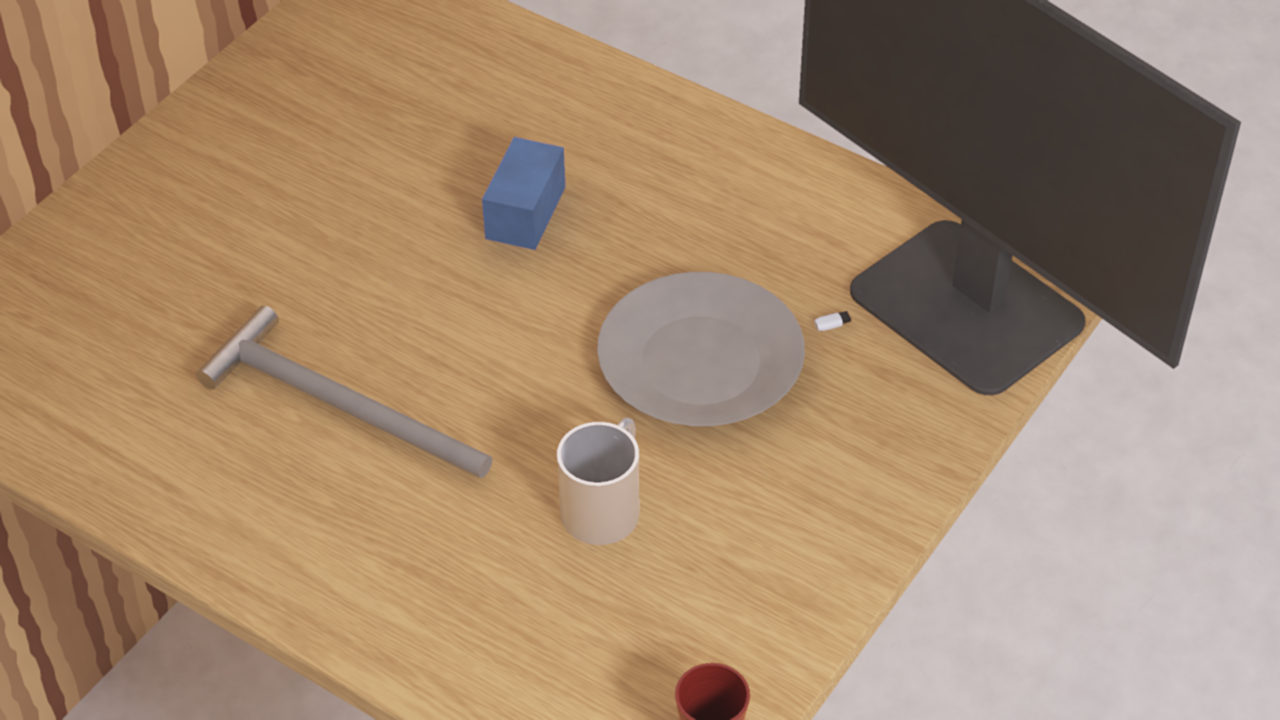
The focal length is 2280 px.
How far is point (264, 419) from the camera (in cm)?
238.9
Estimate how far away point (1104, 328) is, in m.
3.585
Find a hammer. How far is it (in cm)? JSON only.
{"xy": [332, 393], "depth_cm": 238.1}
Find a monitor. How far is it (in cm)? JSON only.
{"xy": [1021, 176], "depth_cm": 228.6}
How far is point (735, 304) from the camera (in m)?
2.477
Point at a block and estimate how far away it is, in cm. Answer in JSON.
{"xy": [524, 193], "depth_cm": 252.1}
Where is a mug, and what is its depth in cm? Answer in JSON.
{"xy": [599, 463], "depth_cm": 230.2}
